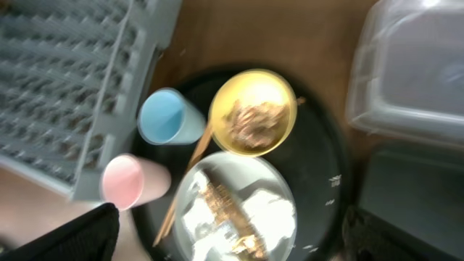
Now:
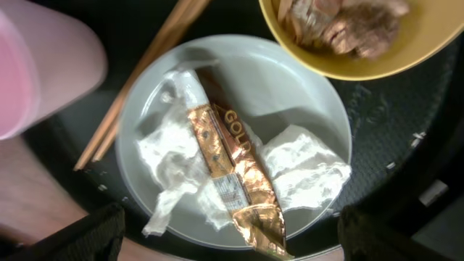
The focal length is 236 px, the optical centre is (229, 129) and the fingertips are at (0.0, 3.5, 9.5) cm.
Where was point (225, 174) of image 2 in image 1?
[224, 219]
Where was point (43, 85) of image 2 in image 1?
[143, 187]
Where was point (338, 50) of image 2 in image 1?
[253, 145]
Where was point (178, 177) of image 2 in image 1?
[204, 234]
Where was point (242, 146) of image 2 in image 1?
[228, 202]
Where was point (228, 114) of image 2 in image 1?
[219, 187]
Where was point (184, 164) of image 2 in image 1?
[208, 227]
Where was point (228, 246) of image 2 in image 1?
out of view
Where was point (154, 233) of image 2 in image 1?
out of view
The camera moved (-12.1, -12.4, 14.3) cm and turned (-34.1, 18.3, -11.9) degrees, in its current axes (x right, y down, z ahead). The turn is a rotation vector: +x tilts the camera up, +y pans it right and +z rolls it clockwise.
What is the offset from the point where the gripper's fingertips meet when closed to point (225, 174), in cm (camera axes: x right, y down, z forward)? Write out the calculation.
In image 1: (224, 219)
Lens distortion: small
With the camera's turn undone = (224, 219) rotated by (34.1, -18.3, 11.9) degrees = (141, 63)
Shift in y = 63 - 174 = -111 px
Pixels from centre = 63 - 129 = -66 px
Depth = (focal length * move down - pixels from centre * move ahead) / shift = (236 * (-12.4) - (-66) * 14.3) / (-111) = (-2926.4 - (-943.8)) / (-111) = -1982.6 / (-111) = 17.9 cm
Right of the camera = (x - centre x) * depth / focal length = (225 - 229) * 17.9 / 236 = -0.3 cm
Down from the camera = (y - centre y) * depth / focal length = (174 - 129) * 17.9 / 236 = 3.4 cm
Offset = (right, down, depth) - fingertips = (-0.3, 3.4, 17.9) - (0.0, 3.5, 9.5) = (-0.3, -0.1, 8.4) cm
Is that point where the fingertips would close? no
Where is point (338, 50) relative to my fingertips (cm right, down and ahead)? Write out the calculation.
In image 1: (253, 145)
Lens distortion: small
With the camera's turn undone = (253, 145) rotated by (34.1, -18.3, 11.9) degrees = (185, -13)
Shift in x = 185 - 338 = -153 px
Pixels from centre = 185 - 229 = -44 px
Depth = (focal length * move right - pixels from centre * move ahead) / shift = (236 * (-12.1) - (-44) * 14.3) / (-153) = (-2855.6 - (-629.2)) / (-153) = -2226.4 / (-153) = 14.6 cm
Right of the camera = (x - centre x) * depth / focal length = (338 - 229) * 14.6 / 236 = 6.7 cm
Down from the camera = (y - centre y) * depth / focal length = (50 - 129) * 14.6 / 236 = -4.9 cm
Offset = (right, down, depth) - fingertips = (6.7, -4.9, 14.6) - (0.0, 3.5, 9.5) = (6.7, -8.4, 5.1) cm
Is that point where the fingertips would close? no
